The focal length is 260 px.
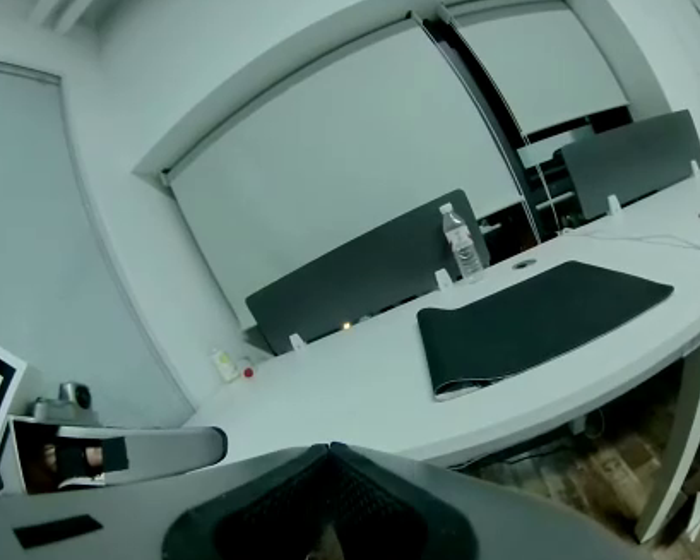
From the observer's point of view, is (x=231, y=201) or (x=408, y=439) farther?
(x=231, y=201)

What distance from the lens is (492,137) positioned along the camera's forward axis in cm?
85.4

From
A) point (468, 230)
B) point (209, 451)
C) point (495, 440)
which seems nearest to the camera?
point (209, 451)

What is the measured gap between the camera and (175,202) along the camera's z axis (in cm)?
106.4

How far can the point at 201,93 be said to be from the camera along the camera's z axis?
783 mm

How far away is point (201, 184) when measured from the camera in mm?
999

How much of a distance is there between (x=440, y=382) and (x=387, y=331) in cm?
33.7

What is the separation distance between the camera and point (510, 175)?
86.6 cm

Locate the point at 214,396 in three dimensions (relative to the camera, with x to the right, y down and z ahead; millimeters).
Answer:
(-469, 397, 768)

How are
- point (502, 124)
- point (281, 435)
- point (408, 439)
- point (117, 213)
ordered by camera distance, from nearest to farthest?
point (408, 439)
point (281, 435)
point (117, 213)
point (502, 124)

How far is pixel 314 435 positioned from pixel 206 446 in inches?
10.54

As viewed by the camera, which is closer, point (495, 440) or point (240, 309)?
point (495, 440)

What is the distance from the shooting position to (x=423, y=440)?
0.26m

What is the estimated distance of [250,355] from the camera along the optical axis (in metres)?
1.10

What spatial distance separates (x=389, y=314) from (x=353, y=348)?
19.7 centimetres

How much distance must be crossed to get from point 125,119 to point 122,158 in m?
0.19

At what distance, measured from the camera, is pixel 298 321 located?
86.0 cm

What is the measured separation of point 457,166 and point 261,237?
31.03 inches

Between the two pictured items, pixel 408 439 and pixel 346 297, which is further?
pixel 346 297

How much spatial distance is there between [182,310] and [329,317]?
0.56 meters

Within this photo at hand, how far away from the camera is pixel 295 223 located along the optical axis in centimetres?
98.1

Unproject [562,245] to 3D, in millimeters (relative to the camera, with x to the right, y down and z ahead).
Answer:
(594, -110, 626)

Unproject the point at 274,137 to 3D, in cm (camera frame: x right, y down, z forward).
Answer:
(-28.4, -56.1, 93.8)
